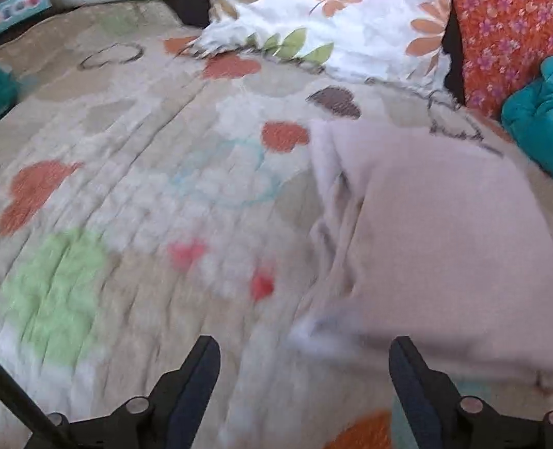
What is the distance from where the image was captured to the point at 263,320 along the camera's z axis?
17.5 centimetres

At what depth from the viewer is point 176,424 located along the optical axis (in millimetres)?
67

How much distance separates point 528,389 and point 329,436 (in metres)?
0.16

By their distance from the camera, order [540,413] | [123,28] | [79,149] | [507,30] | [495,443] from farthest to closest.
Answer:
[123,28] → [507,30] → [79,149] → [540,413] → [495,443]

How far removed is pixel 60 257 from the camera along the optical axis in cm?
17.6

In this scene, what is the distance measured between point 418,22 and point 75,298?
535 mm

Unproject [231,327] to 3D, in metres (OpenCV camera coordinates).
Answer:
(-0.026, 0.056, 0.168)

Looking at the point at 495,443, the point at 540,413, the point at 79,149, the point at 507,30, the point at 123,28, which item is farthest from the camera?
the point at 123,28

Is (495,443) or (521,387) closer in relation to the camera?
(495,443)

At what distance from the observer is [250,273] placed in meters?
0.20

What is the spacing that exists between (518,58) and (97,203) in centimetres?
69.3

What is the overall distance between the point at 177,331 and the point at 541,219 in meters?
0.30

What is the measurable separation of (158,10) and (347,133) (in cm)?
56.0

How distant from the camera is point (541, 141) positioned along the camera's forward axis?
36.9cm

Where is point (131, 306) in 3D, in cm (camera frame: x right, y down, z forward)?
(-8.4, 4.5, 16.5)

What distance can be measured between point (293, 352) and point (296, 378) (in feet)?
0.05

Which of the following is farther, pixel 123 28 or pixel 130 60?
pixel 123 28

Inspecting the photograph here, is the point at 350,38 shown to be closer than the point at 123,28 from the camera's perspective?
Yes

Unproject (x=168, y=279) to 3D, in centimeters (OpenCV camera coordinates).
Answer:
(-6.6, 3.2, 18.2)

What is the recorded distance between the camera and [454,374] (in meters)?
0.15

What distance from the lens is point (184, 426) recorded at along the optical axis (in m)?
0.07

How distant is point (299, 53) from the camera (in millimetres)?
430

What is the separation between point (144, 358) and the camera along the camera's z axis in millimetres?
147
